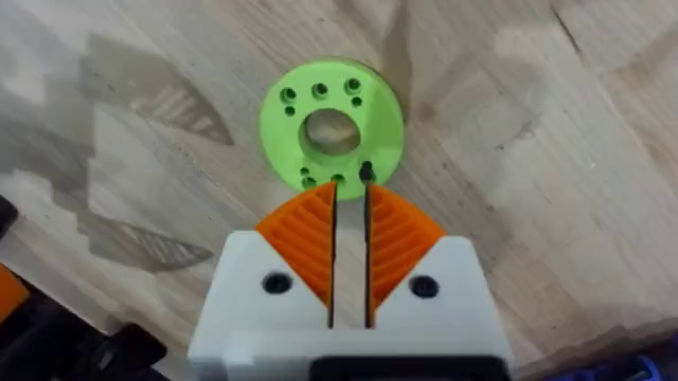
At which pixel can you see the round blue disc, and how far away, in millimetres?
not visible
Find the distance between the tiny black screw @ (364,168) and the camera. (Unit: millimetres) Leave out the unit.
237
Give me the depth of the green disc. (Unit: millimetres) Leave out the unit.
240
